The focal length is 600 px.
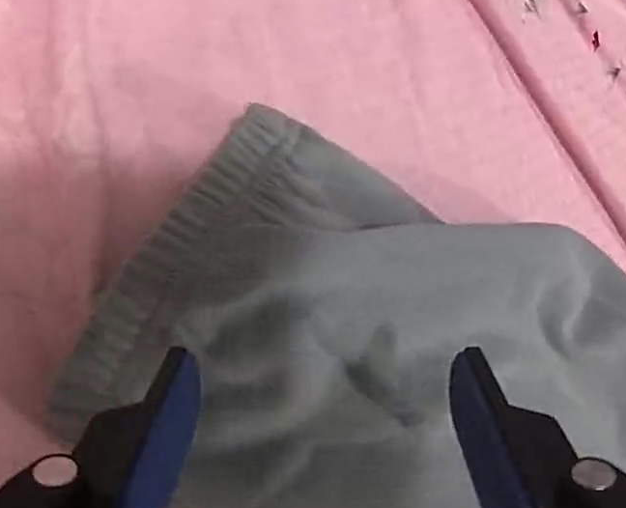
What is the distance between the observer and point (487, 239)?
193 millimetres

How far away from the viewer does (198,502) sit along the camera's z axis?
14.7 cm

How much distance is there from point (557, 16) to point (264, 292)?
0.272 m

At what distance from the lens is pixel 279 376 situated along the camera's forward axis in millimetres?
159

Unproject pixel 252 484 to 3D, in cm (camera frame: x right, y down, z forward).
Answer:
(-1.6, 6.3, 15.3)

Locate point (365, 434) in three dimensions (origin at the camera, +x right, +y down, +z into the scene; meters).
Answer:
(0.015, 0.052, 0.165)

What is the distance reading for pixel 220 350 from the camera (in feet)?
0.505

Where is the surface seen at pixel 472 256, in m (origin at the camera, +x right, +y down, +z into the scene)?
(0.052, 0.001, 0.189)

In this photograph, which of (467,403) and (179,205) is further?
(179,205)

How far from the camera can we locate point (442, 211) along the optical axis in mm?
232

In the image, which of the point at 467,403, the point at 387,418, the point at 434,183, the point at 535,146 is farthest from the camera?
the point at 535,146

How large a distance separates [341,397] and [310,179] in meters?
0.064

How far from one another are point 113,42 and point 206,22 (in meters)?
0.039

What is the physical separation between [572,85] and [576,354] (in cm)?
16.9

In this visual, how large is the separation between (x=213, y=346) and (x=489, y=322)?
0.093 metres

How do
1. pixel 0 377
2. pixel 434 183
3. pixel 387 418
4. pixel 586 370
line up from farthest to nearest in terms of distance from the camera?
pixel 434 183
pixel 586 370
pixel 387 418
pixel 0 377

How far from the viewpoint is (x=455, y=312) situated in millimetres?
184

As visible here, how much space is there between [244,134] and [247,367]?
0.067m

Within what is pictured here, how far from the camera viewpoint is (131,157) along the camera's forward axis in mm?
185

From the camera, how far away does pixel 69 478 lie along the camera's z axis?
0.245 feet

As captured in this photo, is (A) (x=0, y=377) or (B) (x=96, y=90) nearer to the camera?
(A) (x=0, y=377)

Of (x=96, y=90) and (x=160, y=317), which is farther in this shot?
(x=96, y=90)

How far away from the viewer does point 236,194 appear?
0.541ft
